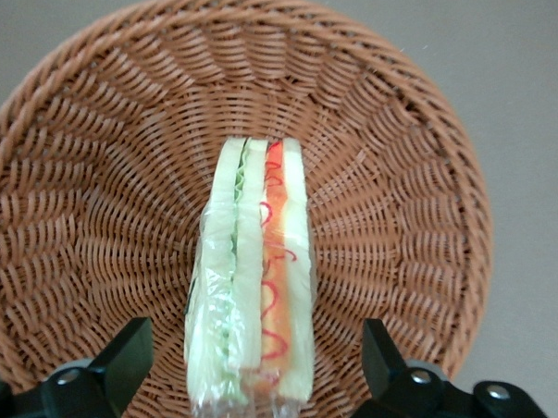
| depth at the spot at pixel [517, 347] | 10.4 inches |
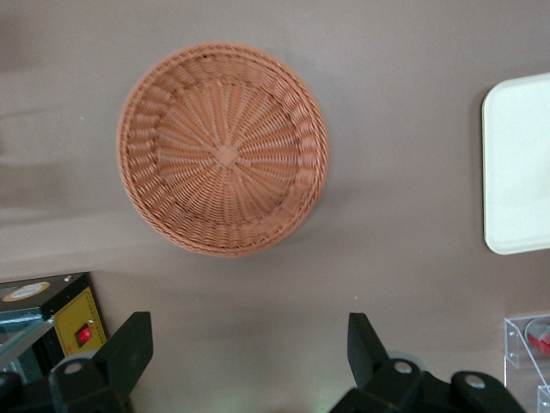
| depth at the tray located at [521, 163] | 19.9 inches |
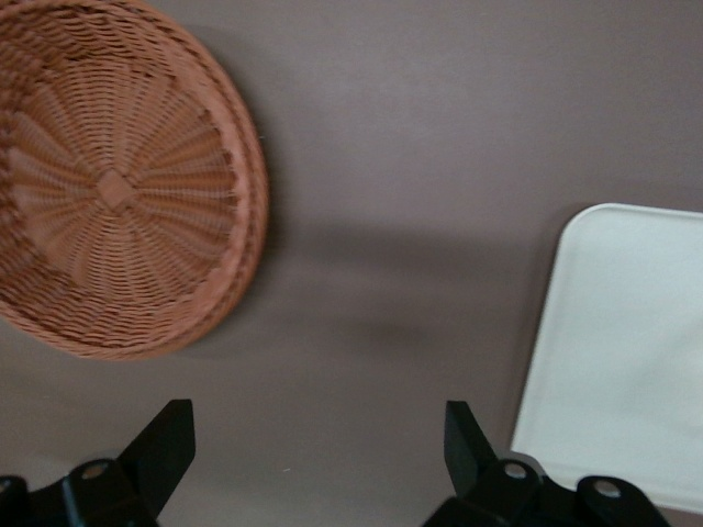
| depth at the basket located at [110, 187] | 14.8 inches |
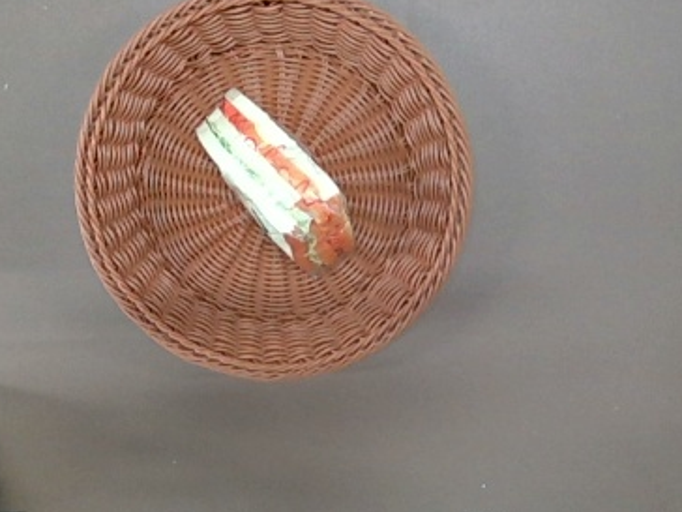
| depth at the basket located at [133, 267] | 22.1 inches |
